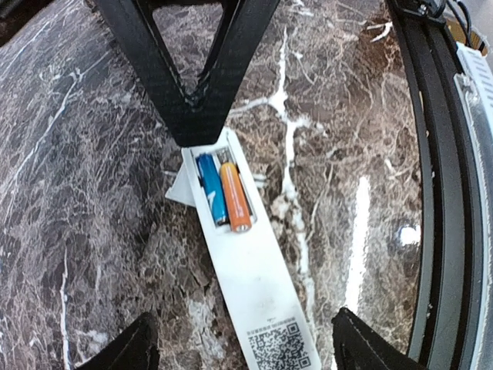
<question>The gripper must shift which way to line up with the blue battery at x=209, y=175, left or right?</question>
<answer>left</answer>
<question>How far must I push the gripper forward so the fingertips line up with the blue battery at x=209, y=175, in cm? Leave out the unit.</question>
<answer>8</answer>
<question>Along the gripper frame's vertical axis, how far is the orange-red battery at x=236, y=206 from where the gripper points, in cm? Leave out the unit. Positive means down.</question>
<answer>-2</answer>
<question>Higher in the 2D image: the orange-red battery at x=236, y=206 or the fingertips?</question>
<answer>The orange-red battery at x=236, y=206</answer>
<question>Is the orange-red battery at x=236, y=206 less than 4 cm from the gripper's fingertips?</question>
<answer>No</answer>
